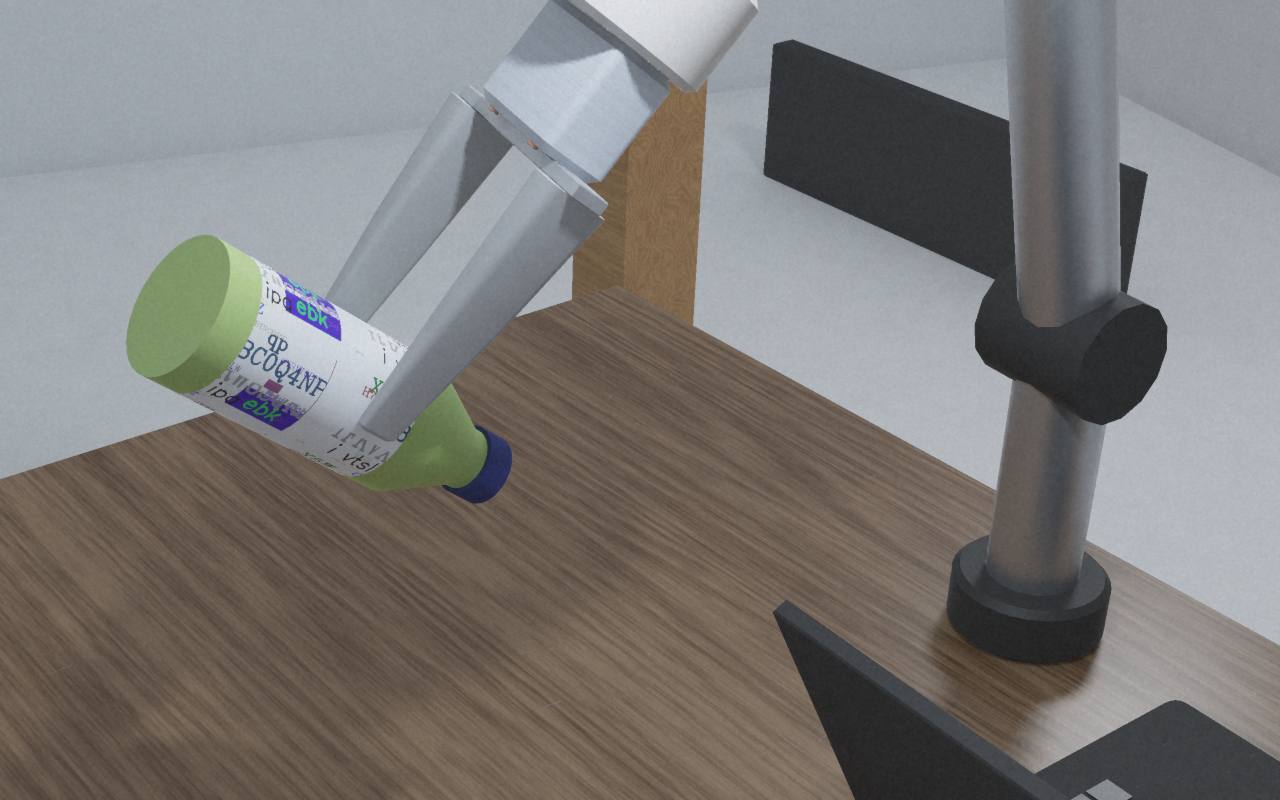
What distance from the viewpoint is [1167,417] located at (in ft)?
10.32

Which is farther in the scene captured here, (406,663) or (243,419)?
(406,663)

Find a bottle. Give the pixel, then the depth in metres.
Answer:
[298, 373], 0.702 metres

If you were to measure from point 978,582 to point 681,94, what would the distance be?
1.29 m

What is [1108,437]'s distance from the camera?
3078 millimetres

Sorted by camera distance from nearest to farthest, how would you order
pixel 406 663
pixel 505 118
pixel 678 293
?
pixel 505 118
pixel 406 663
pixel 678 293

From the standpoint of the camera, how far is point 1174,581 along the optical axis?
271.4 centimetres

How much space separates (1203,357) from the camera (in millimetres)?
3345

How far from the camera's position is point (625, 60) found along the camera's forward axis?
703 millimetres

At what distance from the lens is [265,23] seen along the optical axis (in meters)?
3.93

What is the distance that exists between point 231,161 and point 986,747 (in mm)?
3464

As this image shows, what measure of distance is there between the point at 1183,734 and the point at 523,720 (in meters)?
0.34

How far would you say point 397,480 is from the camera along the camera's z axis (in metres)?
0.75

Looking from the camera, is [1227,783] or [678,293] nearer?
[1227,783]

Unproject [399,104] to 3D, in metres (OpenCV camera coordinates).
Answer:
(-0.516, -0.633, 4.136)

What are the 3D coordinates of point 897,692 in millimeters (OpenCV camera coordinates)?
(97, 110, 728)

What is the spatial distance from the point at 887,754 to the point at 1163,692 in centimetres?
31.8

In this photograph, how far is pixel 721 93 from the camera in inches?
175.57
